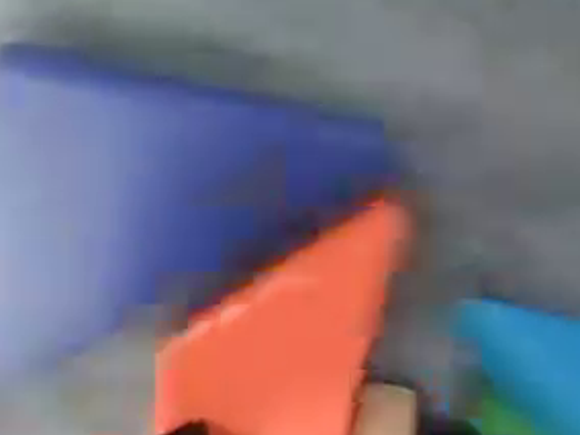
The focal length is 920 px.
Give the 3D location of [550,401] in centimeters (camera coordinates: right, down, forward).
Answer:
(3.1, 2.2, 10.9)

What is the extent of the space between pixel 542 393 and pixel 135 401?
0.052 meters

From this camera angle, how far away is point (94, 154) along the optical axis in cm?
10.0

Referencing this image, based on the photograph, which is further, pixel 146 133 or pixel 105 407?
pixel 105 407

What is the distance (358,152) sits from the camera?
0.344 feet

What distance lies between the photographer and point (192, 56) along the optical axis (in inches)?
4.11

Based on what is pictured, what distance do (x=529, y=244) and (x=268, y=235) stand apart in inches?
1.25

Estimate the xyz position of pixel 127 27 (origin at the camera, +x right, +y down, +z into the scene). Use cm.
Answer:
(-1.8, -2.1, 10.3)

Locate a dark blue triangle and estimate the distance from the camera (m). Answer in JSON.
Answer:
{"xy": [113, 205], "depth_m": 0.102}

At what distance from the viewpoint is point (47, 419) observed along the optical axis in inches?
4.75

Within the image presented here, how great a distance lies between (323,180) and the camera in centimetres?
10.5

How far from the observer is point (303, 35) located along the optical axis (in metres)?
0.104

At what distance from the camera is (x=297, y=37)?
0.340 ft

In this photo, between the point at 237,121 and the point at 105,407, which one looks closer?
the point at 237,121

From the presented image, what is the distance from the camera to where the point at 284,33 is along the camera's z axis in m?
0.104

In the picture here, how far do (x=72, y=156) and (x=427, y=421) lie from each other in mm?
58
